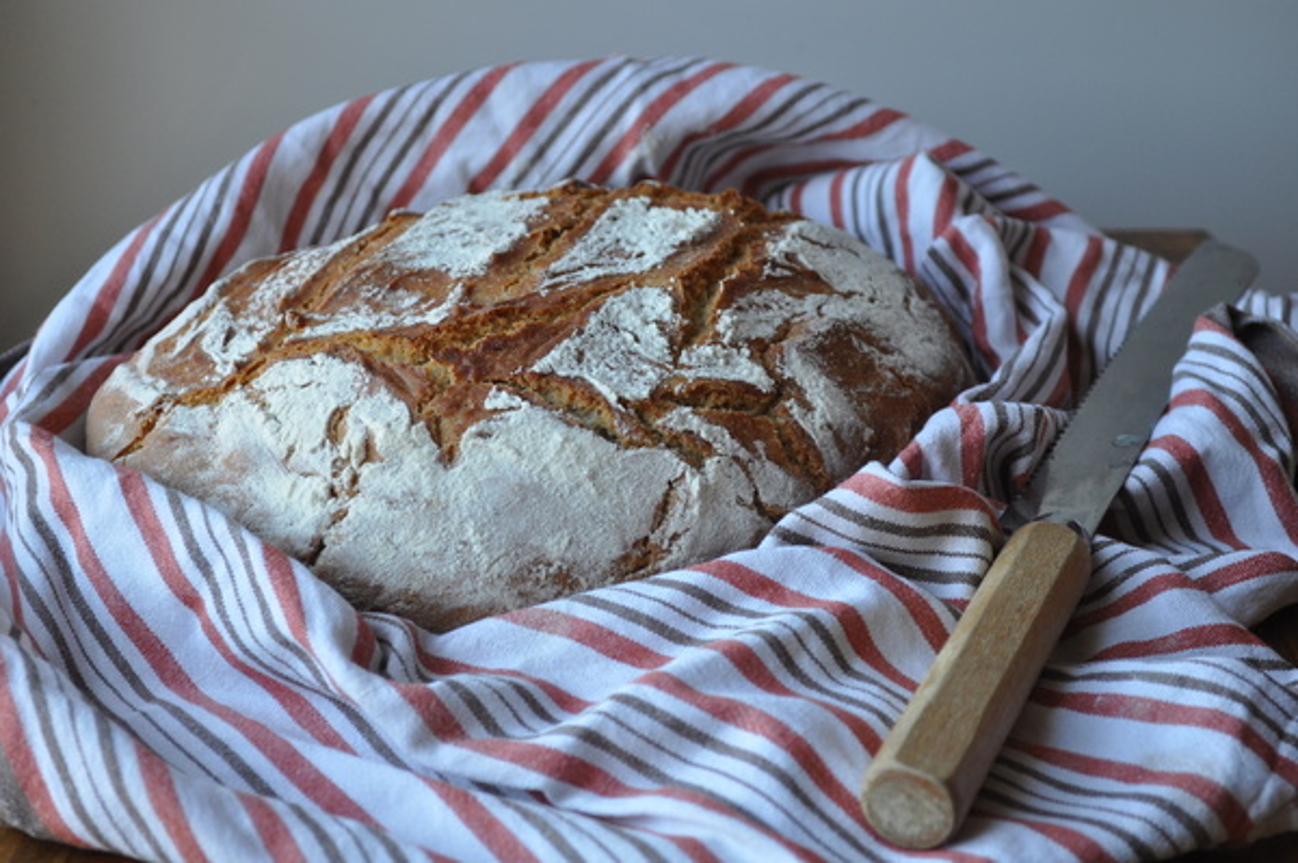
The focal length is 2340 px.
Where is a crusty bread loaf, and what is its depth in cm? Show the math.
Position in the image: (535, 392)
Opposite edges: (94, 437), (957, 347)
Apparent size = sqrt((957 - 94)^2 + (437 - 347)^2) = 868 px
Physical size ≈ 29.0 cm
Distance from the camera = focal length * physical size / apparent size = 2340 * 29.0 / 868 = 78.2 cm
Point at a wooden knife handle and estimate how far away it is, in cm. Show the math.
Position in the image: (974, 686)
Opposite edges: (888, 838), (1065, 526)
Apparent size = sqrt((1065 - 888)^2 + (838 - 526)^2) = 359 px
Physical size ≈ 10.0 cm
Distance from the camera = focal length * physical size / apparent size = 2340 * 10.0 / 359 = 65.2 cm
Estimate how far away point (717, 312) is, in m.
0.807
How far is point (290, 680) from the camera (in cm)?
72.0
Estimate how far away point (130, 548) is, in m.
0.751
